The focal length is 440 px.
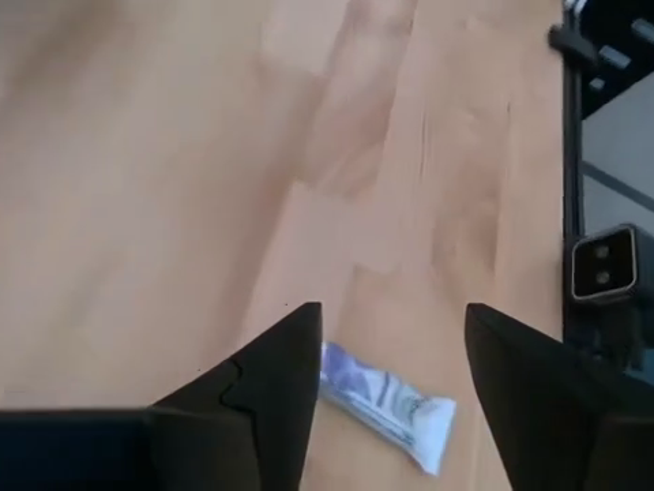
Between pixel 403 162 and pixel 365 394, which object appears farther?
pixel 403 162

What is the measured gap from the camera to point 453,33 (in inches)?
13.74

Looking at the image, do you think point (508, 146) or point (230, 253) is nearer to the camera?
point (230, 253)

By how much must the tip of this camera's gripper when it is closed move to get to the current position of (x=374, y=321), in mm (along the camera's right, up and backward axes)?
(8, -20, -126)

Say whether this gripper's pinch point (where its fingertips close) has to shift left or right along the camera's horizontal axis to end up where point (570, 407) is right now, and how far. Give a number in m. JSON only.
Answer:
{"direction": "right", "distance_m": 0.018}

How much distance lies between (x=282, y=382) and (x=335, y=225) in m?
0.179

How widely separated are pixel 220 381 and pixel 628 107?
247.3cm

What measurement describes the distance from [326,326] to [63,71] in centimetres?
18.3

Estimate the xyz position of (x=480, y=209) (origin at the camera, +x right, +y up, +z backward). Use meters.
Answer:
(0.103, 0.024, -0.290)

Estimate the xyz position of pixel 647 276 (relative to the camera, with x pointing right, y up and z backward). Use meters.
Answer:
(0.188, -0.018, -0.244)

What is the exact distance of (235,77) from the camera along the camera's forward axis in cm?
26.2

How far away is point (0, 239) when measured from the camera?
7.54 inches

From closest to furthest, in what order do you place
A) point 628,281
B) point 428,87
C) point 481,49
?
point 628,281, point 428,87, point 481,49

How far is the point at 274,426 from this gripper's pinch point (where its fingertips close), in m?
0.048

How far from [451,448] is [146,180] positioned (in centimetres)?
20.4

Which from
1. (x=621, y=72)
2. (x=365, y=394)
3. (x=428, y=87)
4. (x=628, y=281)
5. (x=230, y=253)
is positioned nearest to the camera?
(x=365, y=394)

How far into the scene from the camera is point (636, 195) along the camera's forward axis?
1.760 m

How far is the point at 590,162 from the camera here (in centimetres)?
171.4

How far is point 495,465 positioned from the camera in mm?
227

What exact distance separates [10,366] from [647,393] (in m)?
0.206

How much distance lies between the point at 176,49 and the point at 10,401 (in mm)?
191

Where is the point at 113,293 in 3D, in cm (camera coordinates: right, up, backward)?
(-9.3, -2.1, -19.8)

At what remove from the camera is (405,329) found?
23.8 centimetres

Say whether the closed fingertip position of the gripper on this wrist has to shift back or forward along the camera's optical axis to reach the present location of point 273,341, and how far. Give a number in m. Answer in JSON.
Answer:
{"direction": "back", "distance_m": 0.024}

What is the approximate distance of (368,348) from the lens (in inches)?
8.95

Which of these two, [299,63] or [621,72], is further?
[621,72]

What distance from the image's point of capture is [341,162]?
265mm
